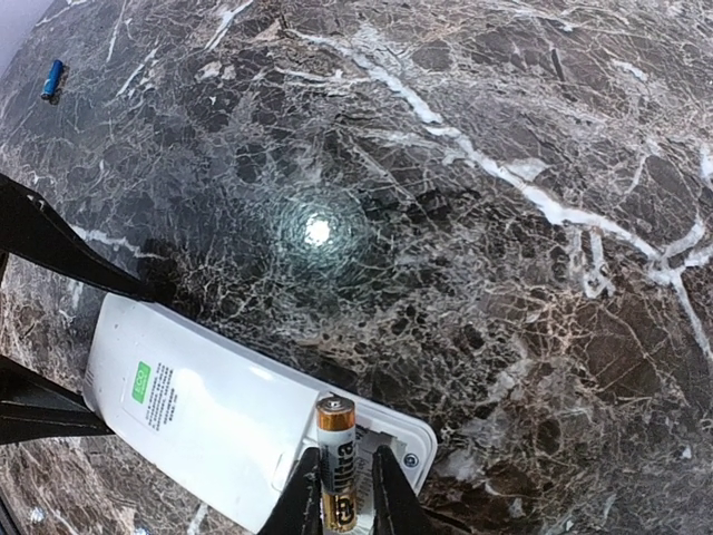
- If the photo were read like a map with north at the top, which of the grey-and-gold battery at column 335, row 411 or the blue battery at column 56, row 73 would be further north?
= the blue battery
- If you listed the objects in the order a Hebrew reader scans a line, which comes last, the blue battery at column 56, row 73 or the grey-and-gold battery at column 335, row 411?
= the blue battery
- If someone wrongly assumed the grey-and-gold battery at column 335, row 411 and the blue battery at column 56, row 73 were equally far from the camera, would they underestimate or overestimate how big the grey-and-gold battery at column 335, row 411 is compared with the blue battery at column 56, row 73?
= overestimate
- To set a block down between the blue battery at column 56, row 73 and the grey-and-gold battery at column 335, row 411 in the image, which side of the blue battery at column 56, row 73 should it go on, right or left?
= right
